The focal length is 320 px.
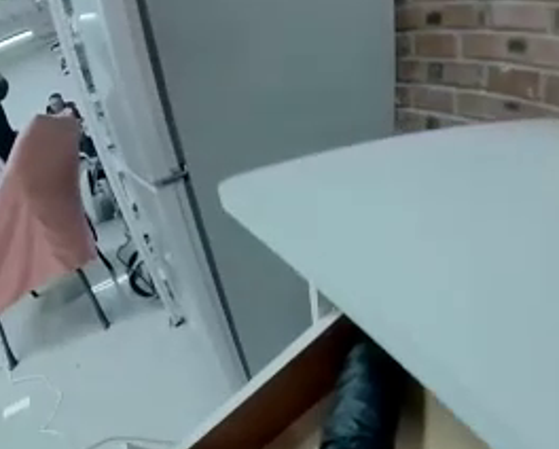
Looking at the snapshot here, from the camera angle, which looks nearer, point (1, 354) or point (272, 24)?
point (272, 24)

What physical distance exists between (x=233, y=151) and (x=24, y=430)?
119.2 centimetres

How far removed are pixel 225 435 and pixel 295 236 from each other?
23.9 cm

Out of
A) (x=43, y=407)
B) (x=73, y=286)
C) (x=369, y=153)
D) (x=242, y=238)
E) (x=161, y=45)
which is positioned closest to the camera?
(x=369, y=153)

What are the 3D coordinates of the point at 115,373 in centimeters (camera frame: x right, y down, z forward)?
(-62.8, 52.6, 102.6)

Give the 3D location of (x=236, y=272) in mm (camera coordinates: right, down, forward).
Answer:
(-89, 95, 646)

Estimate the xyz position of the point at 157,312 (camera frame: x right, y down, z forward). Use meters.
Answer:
(-0.557, 0.377, 1.358)

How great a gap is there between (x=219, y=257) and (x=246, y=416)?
1.215ft

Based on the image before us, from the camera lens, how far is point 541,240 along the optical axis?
0.465 feet

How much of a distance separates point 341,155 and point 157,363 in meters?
1.087

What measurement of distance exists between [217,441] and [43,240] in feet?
4.008

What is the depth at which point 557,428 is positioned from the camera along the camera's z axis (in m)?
0.057

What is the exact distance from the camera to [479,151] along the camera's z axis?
0.854 ft

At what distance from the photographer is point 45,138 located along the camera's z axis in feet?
3.426

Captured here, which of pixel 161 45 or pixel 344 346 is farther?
pixel 161 45

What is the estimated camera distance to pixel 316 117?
2.080 feet

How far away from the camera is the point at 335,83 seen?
2.070 ft

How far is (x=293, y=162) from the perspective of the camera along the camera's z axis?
0.891 ft

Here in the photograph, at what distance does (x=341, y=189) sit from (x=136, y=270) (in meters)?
1.359

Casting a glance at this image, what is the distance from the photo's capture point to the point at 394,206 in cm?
18.3

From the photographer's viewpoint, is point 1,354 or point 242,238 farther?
point 1,354

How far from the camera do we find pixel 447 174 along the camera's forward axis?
20.9 cm

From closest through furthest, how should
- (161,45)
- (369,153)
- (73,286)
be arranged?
(369,153) → (161,45) → (73,286)
